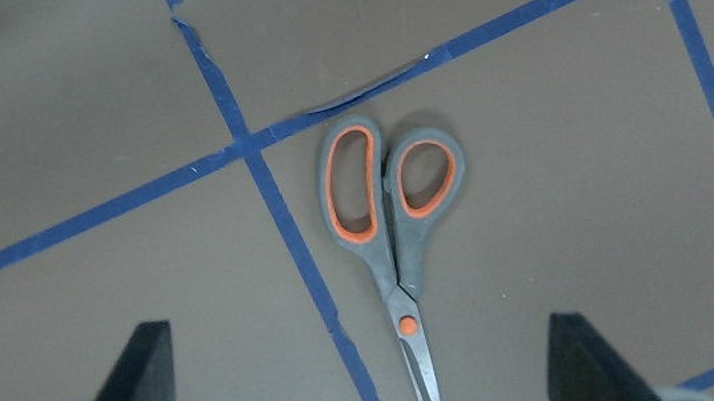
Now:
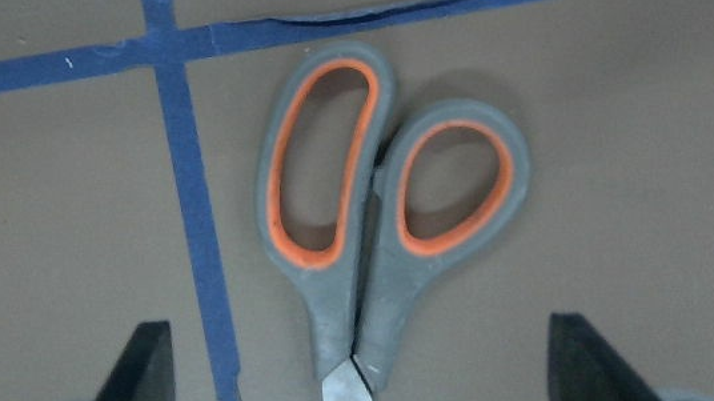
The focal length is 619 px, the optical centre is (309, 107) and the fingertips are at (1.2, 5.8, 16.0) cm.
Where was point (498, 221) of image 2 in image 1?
[455, 187]
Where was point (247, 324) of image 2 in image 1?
[334, 284]
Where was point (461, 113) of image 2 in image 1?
[419, 137]
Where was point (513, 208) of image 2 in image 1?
[461, 178]
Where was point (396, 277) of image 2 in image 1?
[410, 233]
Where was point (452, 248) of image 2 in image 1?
[435, 208]
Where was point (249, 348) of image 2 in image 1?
[340, 297]
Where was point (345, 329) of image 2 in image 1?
[391, 269]
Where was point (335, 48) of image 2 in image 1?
[342, 121]
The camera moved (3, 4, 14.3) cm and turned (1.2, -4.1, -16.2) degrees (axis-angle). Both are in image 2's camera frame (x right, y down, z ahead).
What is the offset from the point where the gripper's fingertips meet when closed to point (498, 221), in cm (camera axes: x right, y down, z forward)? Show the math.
Same point in image 1: (455, 187)
Lens distortion: small
Without the rotation = (455, 187) rotated by (-1.2, 4.1, 16.2) degrees = (472, 246)
Parallax in x = 472 - 498 = -26 px
Pixels from centre = 472 - 309 = 163 px
Depth = (focal length * move right - pixels from centre * move ahead) / parallax = (619 * 3 - 163 * 14.3) / (-26) = (1857 - 2330.9) / (-26) = -473.9 / (-26) = 18.2 cm
Right of the camera = (x - centre x) * depth / focal length = (498 - 309) * 18.2 / 619 = 5.6 cm
Down from the camera = (y - centre y) * depth / focal length = (221 - 107) * 18.2 / 619 = 3.4 cm
From the fingertips = (right, down, depth) - fingertips = (5.6, 3.4, 18.2) - (1.2, 5.8, 16.0) = (4.4, -2.4, 2.2) cm
Between the fingers? no
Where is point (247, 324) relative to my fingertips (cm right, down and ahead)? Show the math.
Same point in image 1: (334, 284)
Lens distortion: small
Without the rotation = (334, 284) rotated by (-1.2, 4.1, 16.2) degrees = (325, 305)
Parallax in x = 325 - 247 = 78 px
Pixels from centre = 325 - 309 = 16 px
Depth = (focal length * move right - pixels from centre * move ahead) / parallax = (619 * 3 - 16 * 14.3) / 78 = (1857 - 228.8) / 78 = 1628.2 / 78 = 20.9 cm
Right of the camera = (x - centre x) * depth / focal length = (247 - 309) * 20.9 / 619 = -2.1 cm
Down from the camera = (y - centre y) * depth / focal length = (324 - 107) * 20.9 / 619 = 7.3 cm
From the fingertips = (right, down, depth) - fingertips = (-2.1, 7.3, 20.9) - (1.2, 5.8, 16.0) = (-3.3, 1.5, 4.9) cm
Between the fingers? no
